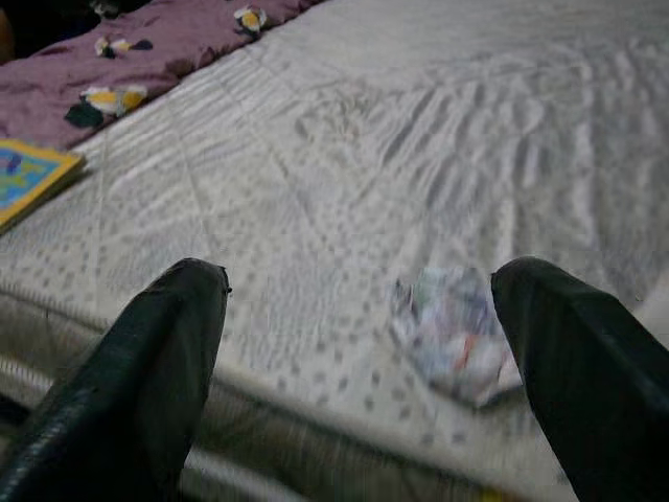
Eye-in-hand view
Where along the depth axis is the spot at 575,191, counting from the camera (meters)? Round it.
Roughly 0.40 meters from the viewpoint.

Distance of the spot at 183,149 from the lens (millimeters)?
The depth is 541 millimeters.

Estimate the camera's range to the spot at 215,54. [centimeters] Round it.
It's roughly 83 centimeters from the lens.

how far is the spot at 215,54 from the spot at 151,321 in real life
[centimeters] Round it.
roughly 88 centimeters

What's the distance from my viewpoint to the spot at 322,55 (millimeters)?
The spot at 322,55 sits about 786 millimeters away.

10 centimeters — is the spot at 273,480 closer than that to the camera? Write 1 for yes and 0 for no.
0

